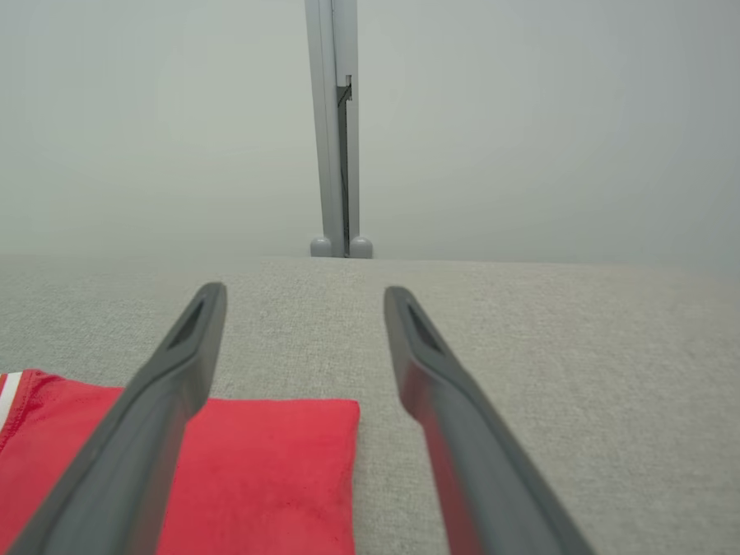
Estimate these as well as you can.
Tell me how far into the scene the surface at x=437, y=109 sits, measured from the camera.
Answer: 22.8 in.
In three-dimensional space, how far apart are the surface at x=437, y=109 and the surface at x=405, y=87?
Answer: 2.1 in.
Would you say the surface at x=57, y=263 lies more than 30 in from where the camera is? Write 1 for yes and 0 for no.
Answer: 0
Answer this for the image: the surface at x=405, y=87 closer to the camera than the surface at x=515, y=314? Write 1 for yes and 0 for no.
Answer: 0
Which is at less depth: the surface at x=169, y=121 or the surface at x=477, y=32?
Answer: The surface at x=477, y=32.
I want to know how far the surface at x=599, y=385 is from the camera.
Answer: 10.4 in.
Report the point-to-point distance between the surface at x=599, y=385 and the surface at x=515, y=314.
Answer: 3.0 in.
